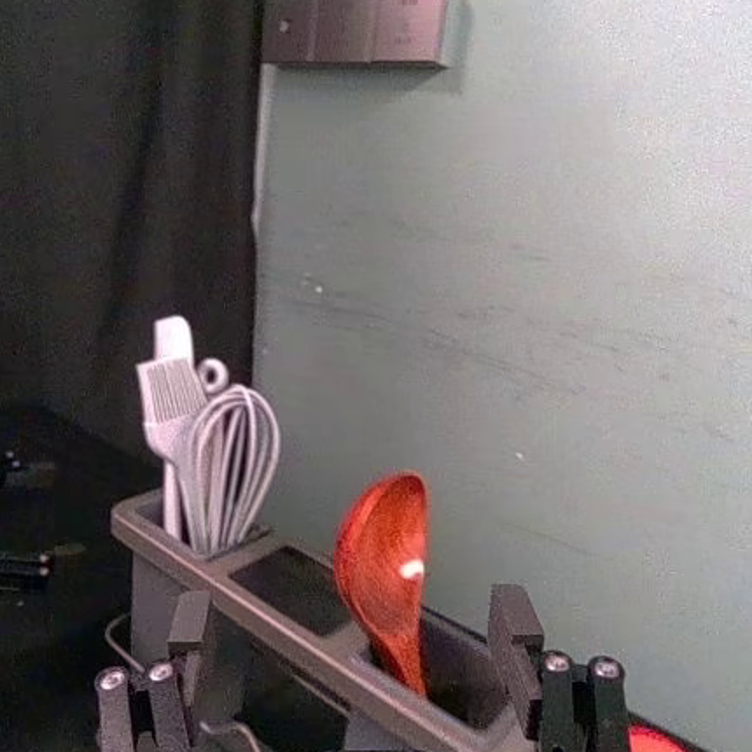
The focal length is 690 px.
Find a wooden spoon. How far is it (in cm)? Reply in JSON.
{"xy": [382, 539], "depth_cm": 28.4}
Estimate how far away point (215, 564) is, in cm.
33.4
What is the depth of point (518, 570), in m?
0.859
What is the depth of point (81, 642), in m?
0.492
